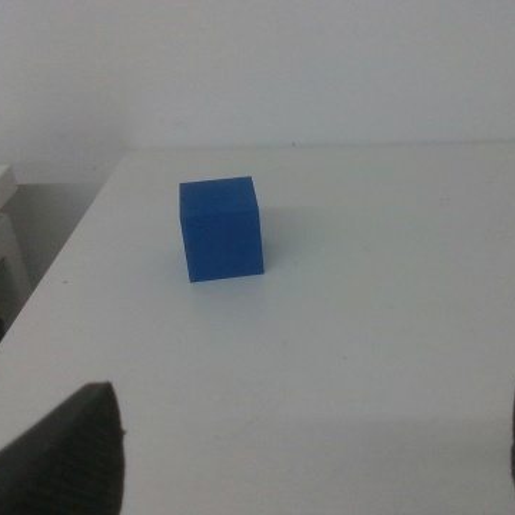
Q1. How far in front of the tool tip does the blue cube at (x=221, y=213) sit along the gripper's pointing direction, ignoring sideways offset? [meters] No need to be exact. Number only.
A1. 0.30

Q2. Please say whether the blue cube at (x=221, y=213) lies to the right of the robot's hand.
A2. No.

